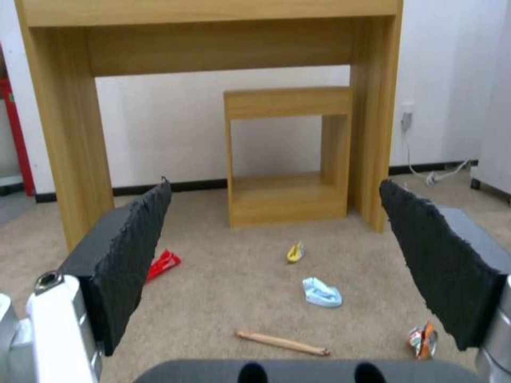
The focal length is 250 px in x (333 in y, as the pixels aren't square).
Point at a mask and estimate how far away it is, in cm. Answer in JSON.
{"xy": [320, 292], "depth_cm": 79.7}
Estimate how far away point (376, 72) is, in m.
1.086
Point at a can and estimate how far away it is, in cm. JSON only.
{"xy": [422, 340], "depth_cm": 62.3}
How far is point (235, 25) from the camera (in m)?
1.187
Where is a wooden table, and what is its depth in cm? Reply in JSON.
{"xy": [213, 43], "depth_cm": 124.3}
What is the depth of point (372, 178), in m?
1.157
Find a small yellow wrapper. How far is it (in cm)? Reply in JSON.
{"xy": [296, 252], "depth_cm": 100.2}
